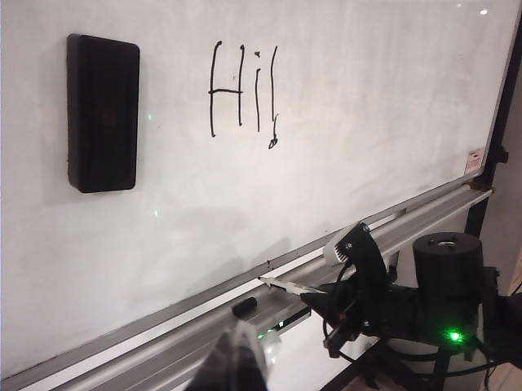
Query: how far do I still have to push forward to be even with the black rectangular eraser seen at (102, 65)
Use centimetres.
Result: 23.9
Query: To point directly at the black rectangular eraser seen at (102, 65), which way does the arm need to shift in the wrist camera view, upward or downward?
Result: up
Query: can u tell if the black rectangular eraser seen at (102, 65) is left or right of gripper
Result: left
